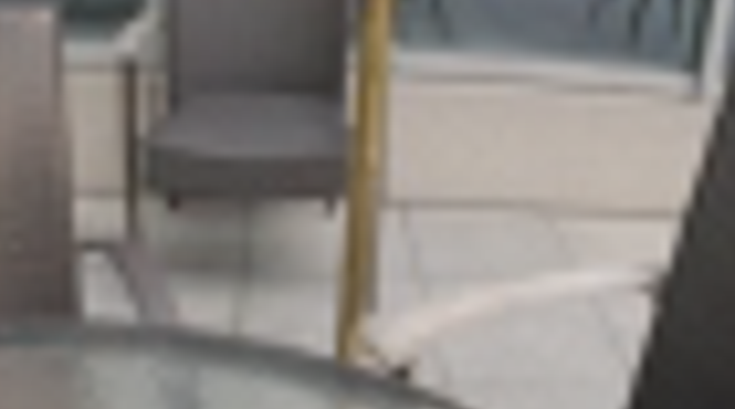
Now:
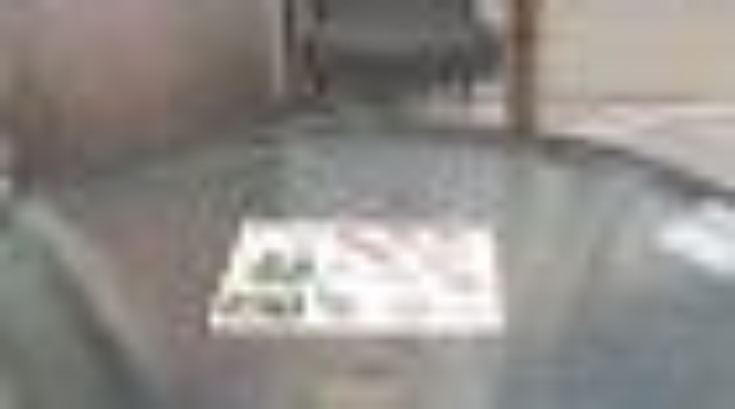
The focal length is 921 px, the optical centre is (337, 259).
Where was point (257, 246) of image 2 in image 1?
out of view
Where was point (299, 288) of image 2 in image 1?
out of view
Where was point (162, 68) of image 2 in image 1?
out of view
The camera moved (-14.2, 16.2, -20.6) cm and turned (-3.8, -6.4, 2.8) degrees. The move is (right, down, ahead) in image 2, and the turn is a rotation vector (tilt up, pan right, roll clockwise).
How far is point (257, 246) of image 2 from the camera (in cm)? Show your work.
Match in image 1: out of view, so can't triangulate
Depth by eye ≈ 78.3 cm
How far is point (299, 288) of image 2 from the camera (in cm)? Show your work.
Match in image 1: out of view, so can't triangulate
Depth by eye ≈ 72.3 cm
